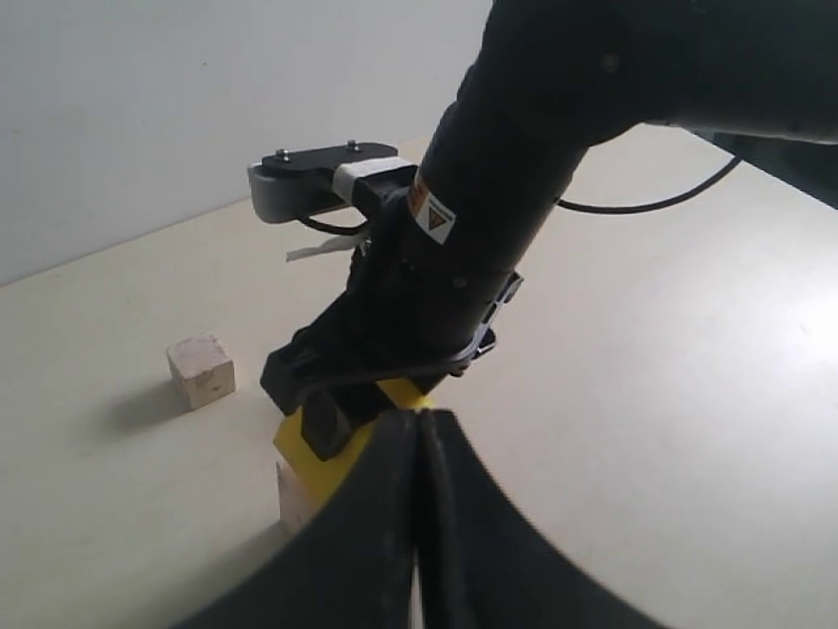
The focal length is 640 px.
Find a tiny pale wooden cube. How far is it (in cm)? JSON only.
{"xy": [202, 367], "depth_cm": 50.7}
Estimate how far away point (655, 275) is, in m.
0.711
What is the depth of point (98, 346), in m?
0.565
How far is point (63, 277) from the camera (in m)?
0.619
